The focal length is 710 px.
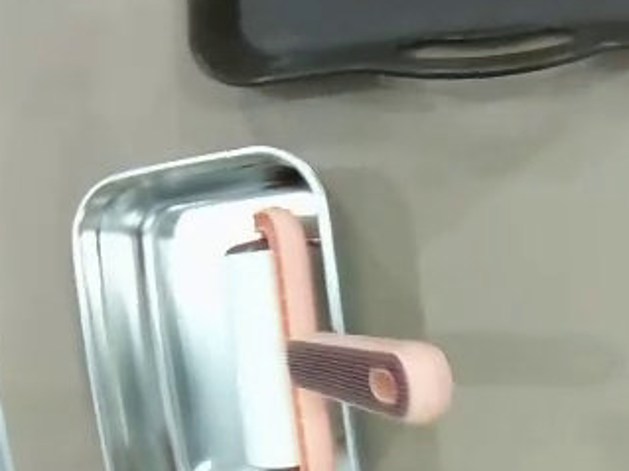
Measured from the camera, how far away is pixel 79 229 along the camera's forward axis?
0.335 m

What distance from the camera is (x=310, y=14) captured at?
1.182ft

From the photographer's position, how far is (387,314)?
1.146 feet

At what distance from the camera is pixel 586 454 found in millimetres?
318

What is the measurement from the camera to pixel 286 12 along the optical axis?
1.193 ft

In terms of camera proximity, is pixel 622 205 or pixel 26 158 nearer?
pixel 622 205

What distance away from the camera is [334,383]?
25.7 cm

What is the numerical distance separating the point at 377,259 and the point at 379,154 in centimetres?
5.2

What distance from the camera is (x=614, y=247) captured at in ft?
1.044

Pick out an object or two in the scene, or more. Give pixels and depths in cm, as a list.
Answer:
- small rectangular steel pan [131,339]: 36.6 cm
- pink handle [367,375]: 22.9 cm

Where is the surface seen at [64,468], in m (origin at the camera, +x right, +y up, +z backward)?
(-0.157, -0.136, -0.404)

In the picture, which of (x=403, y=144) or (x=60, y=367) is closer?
(x=403, y=144)

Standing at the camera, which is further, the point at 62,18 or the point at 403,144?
the point at 62,18

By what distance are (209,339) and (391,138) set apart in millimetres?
141

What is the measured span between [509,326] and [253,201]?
0.143 m

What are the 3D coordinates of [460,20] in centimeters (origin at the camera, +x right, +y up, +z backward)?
(6.9, 10.8, -33.8)

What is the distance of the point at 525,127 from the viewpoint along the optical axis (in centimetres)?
33.3

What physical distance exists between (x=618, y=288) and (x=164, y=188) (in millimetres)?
227
